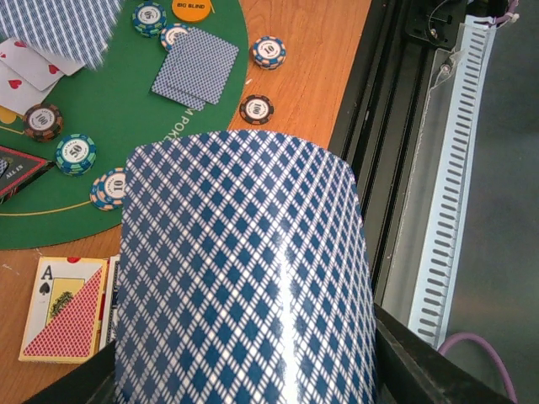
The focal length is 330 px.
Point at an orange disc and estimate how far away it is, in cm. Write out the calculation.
Location: (191, 14)
Opposite edges: (173, 11), (210, 11)
Apparent size = 210 - 173 = 37 px
Real size: about 4.7 cm
Depth = focal length * real size / apparent size = 330 * 4.7 / 37 = 41.9 cm
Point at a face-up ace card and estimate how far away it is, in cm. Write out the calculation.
Location: (18, 56)
Opposite edges: (20, 74), (36, 52)
Apparent size = sqrt((36 - 20)^2 + (74 - 52)^2) = 27 px
Real size: about 3.3 cm
Depth = focal length * real size / apparent size = 330 * 3.3 / 27 = 40.3 cm
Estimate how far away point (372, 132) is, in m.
0.397
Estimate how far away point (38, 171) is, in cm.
34.3
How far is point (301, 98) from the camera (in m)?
0.402
